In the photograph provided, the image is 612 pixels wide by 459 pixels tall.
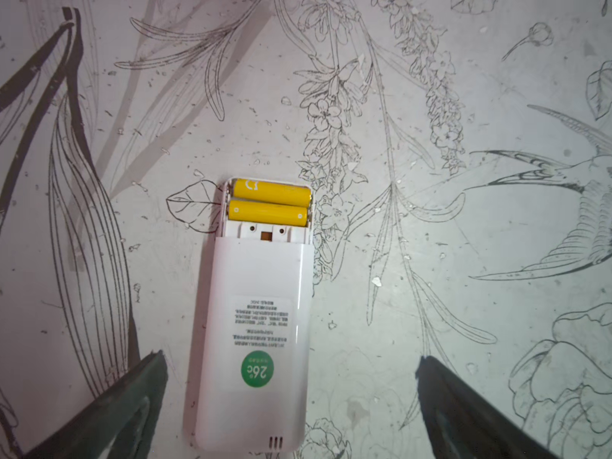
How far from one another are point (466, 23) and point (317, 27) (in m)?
0.116

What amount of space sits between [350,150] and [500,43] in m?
0.148

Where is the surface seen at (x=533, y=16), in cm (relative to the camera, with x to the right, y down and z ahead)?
(17.7, -15.6, 21.1)

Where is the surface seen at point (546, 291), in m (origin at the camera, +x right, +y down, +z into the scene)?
(0.157, 0.038, 0.181)

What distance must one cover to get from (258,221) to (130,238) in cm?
7.3

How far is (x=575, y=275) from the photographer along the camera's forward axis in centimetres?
18.6

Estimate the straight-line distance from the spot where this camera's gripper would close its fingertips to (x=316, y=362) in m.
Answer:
0.060

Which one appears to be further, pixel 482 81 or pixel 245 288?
pixel 482 81

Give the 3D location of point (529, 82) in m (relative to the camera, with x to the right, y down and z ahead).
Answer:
(0.166, -0.103, 0.202)

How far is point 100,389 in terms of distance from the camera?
0.419ft

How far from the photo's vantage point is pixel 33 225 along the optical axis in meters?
0.131

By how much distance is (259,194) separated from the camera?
0.141 meters

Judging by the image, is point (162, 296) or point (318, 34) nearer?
point (162, 296)

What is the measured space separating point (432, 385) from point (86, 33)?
0.247 metres

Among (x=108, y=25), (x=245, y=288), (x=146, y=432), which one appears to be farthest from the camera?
(x=108, y=25)

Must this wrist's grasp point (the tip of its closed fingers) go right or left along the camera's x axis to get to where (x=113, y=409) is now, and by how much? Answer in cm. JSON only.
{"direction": "left", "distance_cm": 4.5}

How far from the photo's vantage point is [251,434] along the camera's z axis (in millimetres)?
124

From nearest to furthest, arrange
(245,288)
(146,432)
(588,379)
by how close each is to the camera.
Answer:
(146,432) < (245,288) < (588,379)

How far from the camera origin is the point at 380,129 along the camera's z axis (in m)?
0.175

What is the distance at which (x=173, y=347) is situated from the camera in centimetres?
13.7

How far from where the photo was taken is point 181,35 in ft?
0.522

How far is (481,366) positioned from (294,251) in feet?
0.442

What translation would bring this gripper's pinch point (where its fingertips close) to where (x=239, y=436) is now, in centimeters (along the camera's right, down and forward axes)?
(-2.5, 4.3, 2.8)

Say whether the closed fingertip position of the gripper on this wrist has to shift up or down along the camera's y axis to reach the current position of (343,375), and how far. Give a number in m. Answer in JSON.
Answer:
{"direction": "down", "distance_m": 0.029}

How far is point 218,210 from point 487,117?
0.196 m

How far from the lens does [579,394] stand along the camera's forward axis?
175 millimetres

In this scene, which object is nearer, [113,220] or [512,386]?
[113,220]
